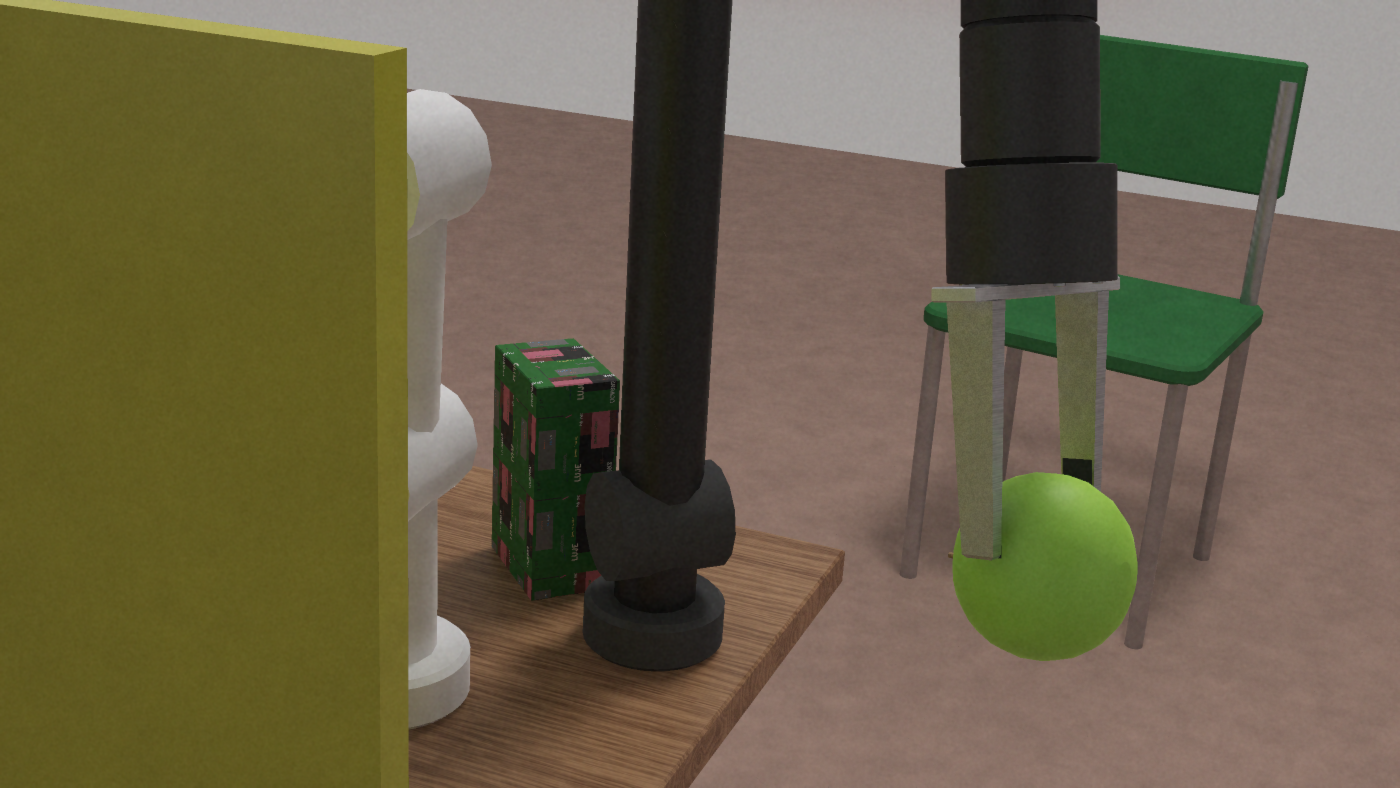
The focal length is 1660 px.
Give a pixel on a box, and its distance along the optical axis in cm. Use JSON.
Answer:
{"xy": [549, 460], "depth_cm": 115.6}

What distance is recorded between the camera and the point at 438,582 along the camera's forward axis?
120.8 centimetres

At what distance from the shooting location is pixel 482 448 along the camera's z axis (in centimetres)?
311.8

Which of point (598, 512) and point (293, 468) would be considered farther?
point (598, 512)

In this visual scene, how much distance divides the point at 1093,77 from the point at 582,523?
603mm

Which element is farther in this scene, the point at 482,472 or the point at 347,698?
the point at 482,472

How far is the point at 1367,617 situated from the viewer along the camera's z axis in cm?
268.5

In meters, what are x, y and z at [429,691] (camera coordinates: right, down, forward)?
(-0.166, 0.183, 1.019)

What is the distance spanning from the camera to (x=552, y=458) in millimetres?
1156

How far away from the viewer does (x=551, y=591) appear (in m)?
1.194

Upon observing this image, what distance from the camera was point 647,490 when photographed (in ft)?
3.548

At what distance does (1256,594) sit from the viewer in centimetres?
273.9

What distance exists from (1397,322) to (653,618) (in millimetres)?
3639

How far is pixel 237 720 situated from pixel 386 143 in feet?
0.806

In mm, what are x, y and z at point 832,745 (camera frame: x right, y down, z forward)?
(179, 474, 2237)

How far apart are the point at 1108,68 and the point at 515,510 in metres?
1.815

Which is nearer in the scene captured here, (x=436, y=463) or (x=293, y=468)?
(x=293, y=468)

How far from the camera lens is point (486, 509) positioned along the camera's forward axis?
52.35 inches
